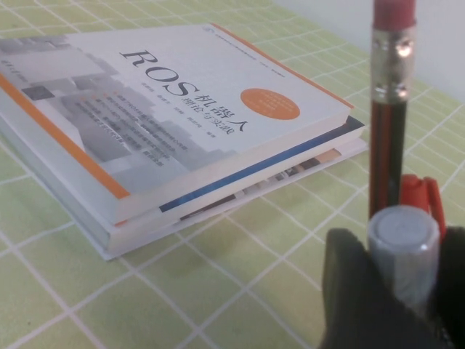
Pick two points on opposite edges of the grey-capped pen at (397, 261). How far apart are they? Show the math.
True size ≈ 1.3 cm
Endpoints: (374, 261), (438, 261)
Size in pixels = 438 - 374 = 64 px
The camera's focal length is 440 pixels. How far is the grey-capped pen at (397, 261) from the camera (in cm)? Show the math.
Distance = focal length · true size / size in pixels = 440 · 1.3 / 64 = 8.9 cm
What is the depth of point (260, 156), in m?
0.320
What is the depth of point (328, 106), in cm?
39.6
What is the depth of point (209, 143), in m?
0.293
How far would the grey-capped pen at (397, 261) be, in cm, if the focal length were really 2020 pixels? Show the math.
Distance = focal length · true size / size in pixels = 2020 · 1.3 / 64 = 41.0 cm
